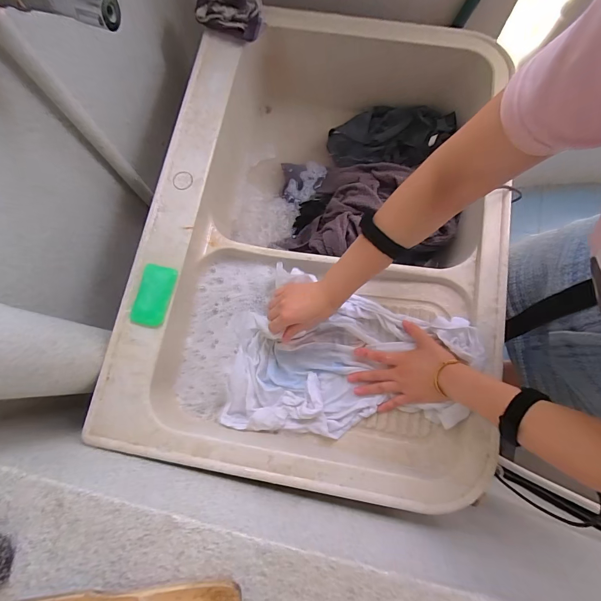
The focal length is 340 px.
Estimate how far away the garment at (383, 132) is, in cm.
76.6
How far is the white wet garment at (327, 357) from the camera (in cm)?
55.7
